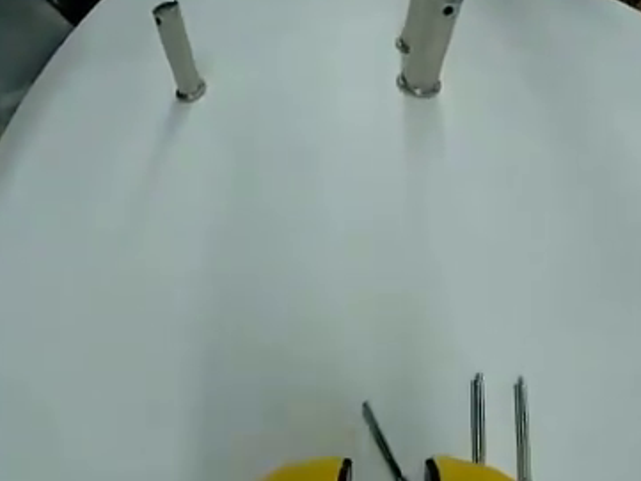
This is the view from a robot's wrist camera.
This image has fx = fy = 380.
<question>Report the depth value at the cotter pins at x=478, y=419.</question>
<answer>0.12 m</answer>
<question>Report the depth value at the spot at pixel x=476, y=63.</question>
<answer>0.22 m</answer>
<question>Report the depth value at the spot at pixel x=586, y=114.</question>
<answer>0.20 m</answer>
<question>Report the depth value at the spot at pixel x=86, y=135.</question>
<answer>0.20 m</answer>
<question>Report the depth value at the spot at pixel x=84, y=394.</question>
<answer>0.13 m</answer>
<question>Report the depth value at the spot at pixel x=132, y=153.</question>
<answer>0.19 m</answer>
